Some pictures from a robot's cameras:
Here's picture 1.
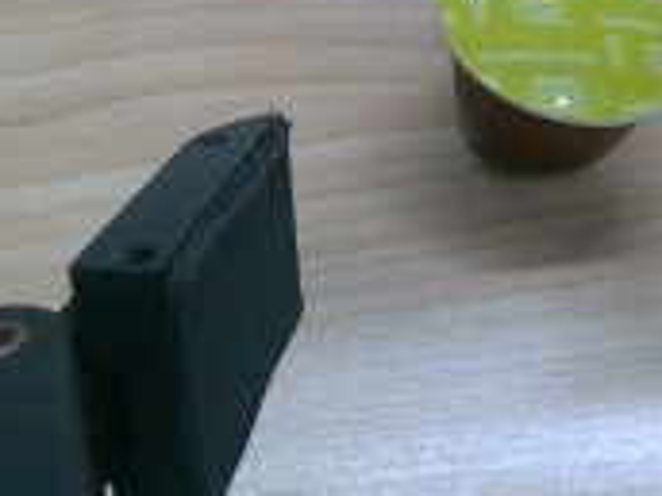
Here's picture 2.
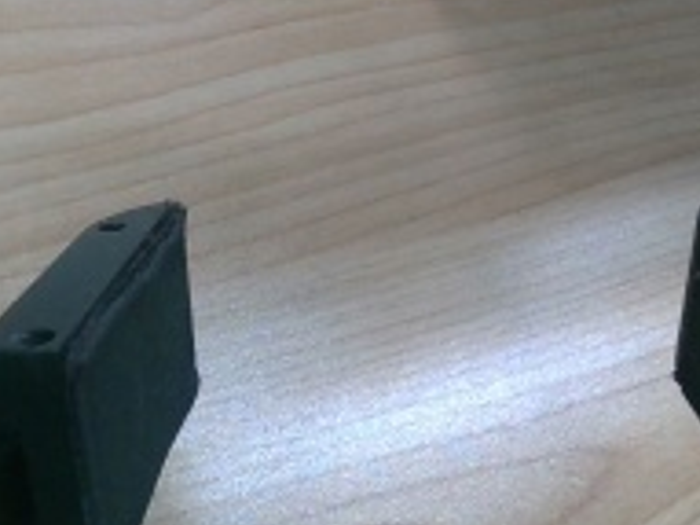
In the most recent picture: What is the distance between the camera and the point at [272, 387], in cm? Roughly 14 centimeters from the viewpoint.
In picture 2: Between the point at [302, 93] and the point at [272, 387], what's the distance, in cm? Somewhere around 7 centimeters.
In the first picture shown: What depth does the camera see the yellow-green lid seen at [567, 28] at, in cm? Around 16 centimeters.
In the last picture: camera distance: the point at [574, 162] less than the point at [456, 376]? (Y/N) N.
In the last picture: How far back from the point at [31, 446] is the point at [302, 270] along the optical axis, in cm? That's about 8 centimeters.
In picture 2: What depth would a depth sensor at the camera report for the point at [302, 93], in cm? About 18 centimeters.
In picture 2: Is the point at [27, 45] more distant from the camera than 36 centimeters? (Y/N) N.
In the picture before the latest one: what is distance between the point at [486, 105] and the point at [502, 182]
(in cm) ~3 centimeters
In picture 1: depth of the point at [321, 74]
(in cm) I'd say 20 centimeters.
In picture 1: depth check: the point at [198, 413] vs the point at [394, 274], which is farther The point at [394, 274] is further away.
